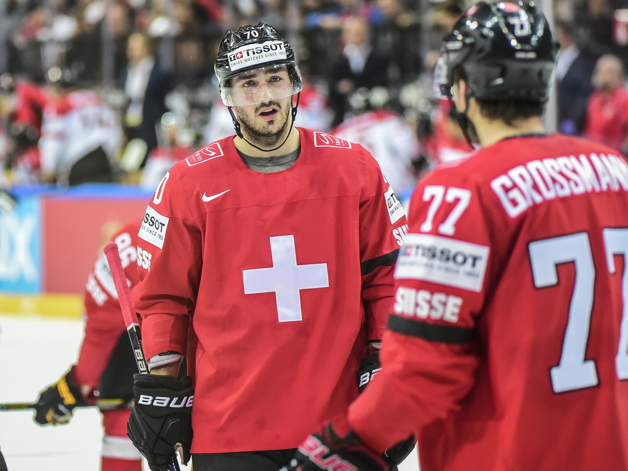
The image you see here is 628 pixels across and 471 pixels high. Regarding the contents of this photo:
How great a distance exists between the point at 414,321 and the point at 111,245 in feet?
6.64

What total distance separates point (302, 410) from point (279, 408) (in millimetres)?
56

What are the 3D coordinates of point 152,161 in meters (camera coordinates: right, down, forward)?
(-1.61, -0.74, 20.48)

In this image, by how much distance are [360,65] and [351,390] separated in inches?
569

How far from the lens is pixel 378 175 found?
17.3 ft

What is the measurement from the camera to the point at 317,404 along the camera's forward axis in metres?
4.92

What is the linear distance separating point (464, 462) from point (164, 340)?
1.49 m

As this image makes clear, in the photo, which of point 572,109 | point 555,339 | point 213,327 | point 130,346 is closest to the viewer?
point 555,339

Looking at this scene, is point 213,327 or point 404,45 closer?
point 213,327

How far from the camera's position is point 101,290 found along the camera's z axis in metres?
6.82

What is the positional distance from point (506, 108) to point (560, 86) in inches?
552

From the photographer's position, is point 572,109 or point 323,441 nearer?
point 323,441

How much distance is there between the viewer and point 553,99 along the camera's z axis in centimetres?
1137

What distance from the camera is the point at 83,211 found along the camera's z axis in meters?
18.0

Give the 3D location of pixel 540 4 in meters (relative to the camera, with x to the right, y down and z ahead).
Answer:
(1.25, -1.28, 11.37)

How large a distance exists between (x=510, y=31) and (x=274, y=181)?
1.45m

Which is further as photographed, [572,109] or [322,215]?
[572,109]

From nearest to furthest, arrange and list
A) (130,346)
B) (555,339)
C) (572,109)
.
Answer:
(555,339) < (130,346) < (572,109)

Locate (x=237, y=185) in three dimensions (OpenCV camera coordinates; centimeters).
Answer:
(-19, -12, 505)

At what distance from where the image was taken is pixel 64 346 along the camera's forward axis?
1473 cm

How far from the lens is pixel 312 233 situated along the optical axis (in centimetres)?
502

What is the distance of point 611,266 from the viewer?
11.8 feet

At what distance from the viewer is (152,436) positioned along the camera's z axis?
200 inches
